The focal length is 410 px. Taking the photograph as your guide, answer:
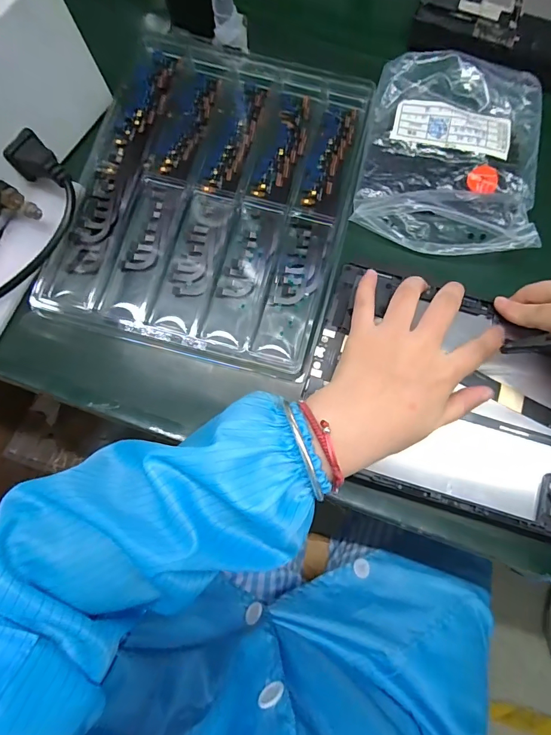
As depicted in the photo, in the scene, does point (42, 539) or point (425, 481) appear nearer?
point (42, 539)

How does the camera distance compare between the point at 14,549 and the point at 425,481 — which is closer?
the point at 14,549

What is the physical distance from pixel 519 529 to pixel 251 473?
19.0 centimetres

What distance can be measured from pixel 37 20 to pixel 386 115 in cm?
26.8

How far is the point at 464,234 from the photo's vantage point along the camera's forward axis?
1.084 ft

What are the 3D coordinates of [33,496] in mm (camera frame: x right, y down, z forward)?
(-132, 70, 230)

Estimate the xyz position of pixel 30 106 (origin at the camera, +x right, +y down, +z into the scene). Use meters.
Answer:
(-0.187, -0.200, 0.324)

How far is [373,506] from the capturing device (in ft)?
0.96

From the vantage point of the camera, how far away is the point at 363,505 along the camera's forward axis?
11.51 inches

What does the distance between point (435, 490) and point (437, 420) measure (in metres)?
0.05

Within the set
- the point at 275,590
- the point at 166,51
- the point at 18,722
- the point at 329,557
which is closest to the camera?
the point at 18,722

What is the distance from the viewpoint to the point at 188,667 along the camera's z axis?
1.149 feet

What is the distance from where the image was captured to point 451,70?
0.34 metres

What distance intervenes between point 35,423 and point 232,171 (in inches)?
29.45

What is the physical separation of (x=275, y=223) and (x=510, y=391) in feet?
0.73

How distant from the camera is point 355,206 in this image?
0.33m

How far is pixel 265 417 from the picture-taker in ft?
0.76

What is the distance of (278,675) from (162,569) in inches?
6.73

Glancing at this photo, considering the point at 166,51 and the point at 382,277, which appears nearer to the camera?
the point at 382,277

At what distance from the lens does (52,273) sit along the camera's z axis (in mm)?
336

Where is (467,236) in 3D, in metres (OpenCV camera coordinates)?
(0.161, -0.109, 0.331)

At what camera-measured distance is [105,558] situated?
0.702 ft

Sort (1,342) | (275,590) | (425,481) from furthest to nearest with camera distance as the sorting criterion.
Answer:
(275,590) → (1,342) → (425,481)
